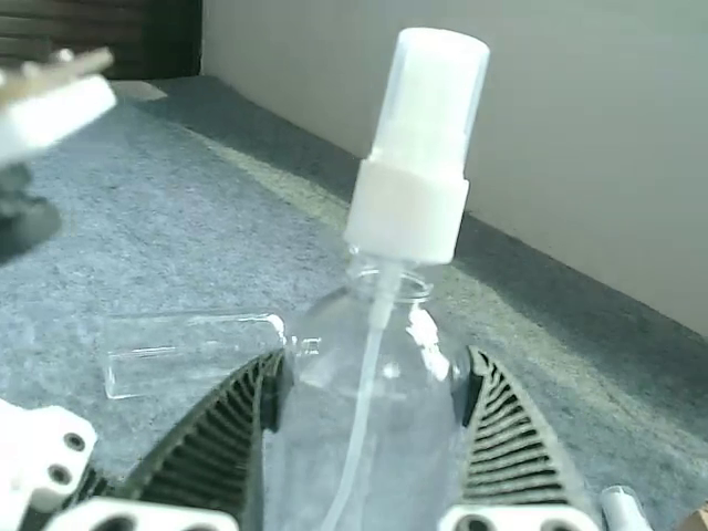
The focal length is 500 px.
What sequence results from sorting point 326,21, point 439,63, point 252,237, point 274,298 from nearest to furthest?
point 439,63
point 274,298
point 252,237
point 326,21

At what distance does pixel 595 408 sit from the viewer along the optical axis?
31.1 centimetres

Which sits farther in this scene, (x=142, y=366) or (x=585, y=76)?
(x=585, y=76)

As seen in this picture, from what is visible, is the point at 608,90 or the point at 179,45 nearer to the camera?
the point at 608,90

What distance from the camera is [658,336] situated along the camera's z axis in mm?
395

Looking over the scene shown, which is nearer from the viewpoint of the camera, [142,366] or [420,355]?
[420,355]

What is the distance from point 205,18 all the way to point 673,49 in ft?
1.84

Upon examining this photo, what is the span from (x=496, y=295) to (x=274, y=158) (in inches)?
10.83

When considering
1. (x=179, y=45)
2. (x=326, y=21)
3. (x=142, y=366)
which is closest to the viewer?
(x=142, y=366)

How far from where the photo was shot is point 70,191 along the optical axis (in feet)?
1.28

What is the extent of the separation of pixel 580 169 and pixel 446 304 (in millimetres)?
179

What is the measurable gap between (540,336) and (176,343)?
247mm

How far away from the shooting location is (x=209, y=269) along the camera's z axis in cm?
34.5

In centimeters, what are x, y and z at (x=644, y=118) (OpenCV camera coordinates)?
(21.7, -11.5, 39.1)

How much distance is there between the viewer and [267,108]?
2.125 feet

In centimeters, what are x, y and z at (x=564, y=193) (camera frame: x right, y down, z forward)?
(17.6, -6.5, 44.7)

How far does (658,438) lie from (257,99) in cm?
57.4

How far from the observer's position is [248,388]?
0.11 meters

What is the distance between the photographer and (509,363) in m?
0.33

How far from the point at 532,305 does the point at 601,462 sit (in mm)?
141

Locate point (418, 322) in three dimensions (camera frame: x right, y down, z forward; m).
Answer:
(0.012, 0.013, 0.112)

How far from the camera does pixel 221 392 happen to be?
0.345 ft

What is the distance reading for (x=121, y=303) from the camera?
0.984 ft
